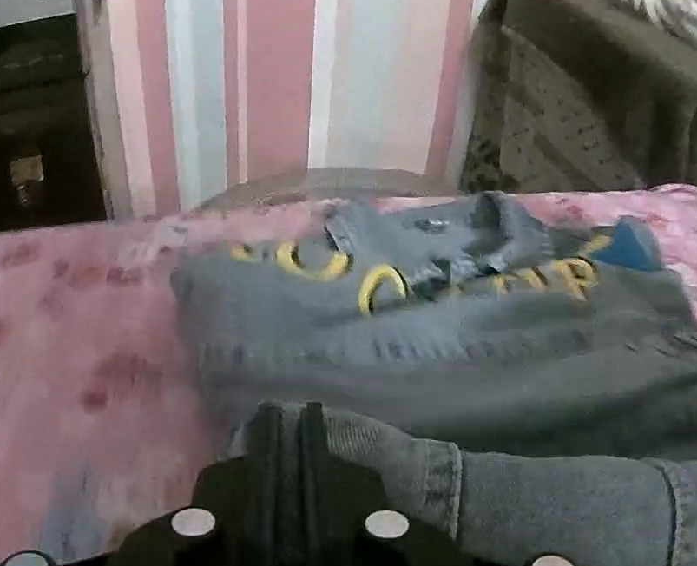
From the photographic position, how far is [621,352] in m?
0.310

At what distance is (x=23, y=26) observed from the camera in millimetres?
410

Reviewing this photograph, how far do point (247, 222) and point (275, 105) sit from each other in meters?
0.503

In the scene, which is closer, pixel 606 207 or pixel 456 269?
pixel 456 269

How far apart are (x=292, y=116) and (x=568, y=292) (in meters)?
0.681

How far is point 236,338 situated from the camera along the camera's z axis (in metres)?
0.270

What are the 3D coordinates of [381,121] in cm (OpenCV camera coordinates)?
(6.5, -29.7, 95.7)

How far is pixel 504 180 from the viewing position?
95.4 centimetres

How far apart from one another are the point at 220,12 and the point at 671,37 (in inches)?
28.44

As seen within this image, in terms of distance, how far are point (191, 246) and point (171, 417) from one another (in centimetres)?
17.2

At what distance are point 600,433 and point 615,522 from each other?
15.4cm

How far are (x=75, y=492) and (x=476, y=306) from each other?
24.9cm

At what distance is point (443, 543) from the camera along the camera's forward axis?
7.4cm

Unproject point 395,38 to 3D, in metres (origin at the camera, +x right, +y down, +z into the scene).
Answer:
(0.089, -0.421, 0.861)

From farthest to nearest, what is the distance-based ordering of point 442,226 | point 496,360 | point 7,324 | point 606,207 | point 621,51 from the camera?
1. point 621,51
2. point 606,207
3. point 442,226
4. point 7,324
5. point 496,360

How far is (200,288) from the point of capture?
0.977 ft

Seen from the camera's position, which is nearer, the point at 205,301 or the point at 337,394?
the point at 337,394

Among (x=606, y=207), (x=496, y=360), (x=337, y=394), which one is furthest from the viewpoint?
(x=606, y=207)

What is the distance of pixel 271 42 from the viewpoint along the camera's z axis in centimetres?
80.9

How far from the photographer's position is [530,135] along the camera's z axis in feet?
2.806

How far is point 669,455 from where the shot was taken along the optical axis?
27.7 centimetres

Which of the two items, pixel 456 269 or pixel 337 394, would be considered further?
pixel 456 269

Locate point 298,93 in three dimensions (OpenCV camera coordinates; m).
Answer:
(-0.081, -0.327, 0.881)
